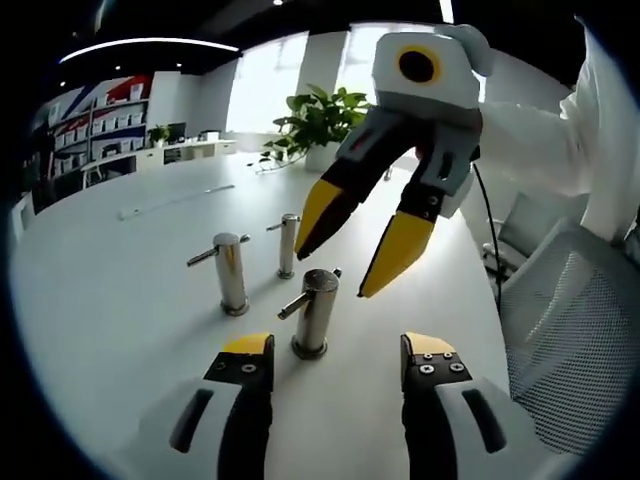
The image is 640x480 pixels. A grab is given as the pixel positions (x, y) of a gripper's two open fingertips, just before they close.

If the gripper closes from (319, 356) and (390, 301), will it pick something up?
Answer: No

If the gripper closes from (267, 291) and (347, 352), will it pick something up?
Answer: No

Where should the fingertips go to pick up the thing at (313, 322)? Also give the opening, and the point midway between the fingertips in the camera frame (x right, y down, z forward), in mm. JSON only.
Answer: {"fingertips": [[239, 319], [366, 319]], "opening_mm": 80, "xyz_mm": [-17, 47, 121]}

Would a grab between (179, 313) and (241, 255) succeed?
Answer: Yes

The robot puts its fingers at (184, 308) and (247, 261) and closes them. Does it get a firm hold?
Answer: Yes

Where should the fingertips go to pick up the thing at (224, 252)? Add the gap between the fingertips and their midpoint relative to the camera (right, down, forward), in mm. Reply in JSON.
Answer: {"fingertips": [[179, 294], [254, 269]], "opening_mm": 62, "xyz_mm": [-81, 27, 132]}

